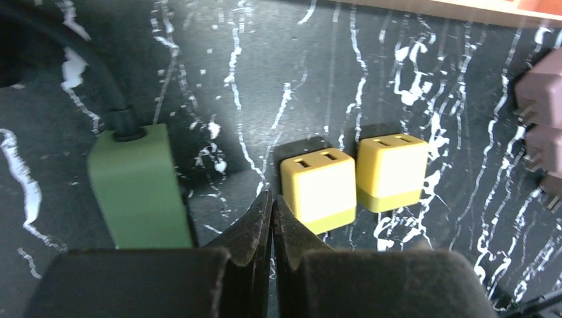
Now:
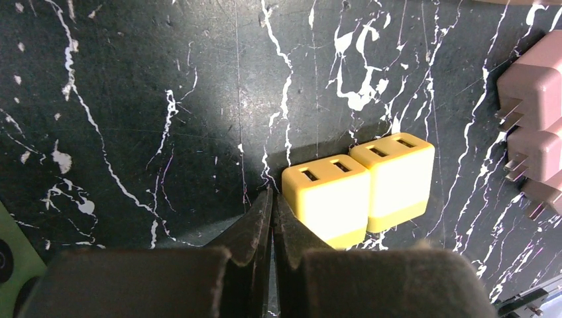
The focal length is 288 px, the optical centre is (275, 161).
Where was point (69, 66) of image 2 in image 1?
[232, 64]
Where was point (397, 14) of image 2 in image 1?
[440, 34]
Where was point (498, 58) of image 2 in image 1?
[515, 68]
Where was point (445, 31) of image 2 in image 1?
[475, 47]
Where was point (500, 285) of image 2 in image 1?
[524, 282]
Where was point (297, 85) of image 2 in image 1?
[369, 83]
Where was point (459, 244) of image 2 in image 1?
[486, 233]
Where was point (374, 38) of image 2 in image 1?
[423, 51]
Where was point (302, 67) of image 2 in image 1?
[373, 71]
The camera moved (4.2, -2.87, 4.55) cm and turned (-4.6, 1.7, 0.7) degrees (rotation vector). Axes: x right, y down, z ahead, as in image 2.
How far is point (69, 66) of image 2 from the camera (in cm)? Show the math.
Same point in image 1: (232, 64)
Lens distortion: small
Without the rotation = (232, 64) rotated by (4.6, -1.7, -0.7) degrees = (220, 38)
Disparity in x = 220 - 69 = 151 px
Pixels from centre = 220 - 275 = -55 px
Depth = (focal length * move right - pixels from centre * move ahead) / disparity = (288 * 4.2 - (-55) * 4.55) / 151 = (1209.6 - (-250.25)) / 151 = 1459.85 / 151 = 9.7 cm
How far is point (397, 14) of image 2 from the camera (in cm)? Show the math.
Same point in image 1: (440, 34)
Lens distortion: small
Without the rotation = (440, 34) rotated by (4.6, -1.7, -0.7) degrees = (433, 6)
Disparity in x = 433 - 397 = 36 px
Pixels from centre = 433 - 275 = 158 px
Depth = (focal length * move right - pixels from centre * move ahead) / disparity = (288 * 4.2 - 158 * 4.55) / 36 = (1209.6 - 718.9) / 36 = 490.7 / 36 = 13.6 cm
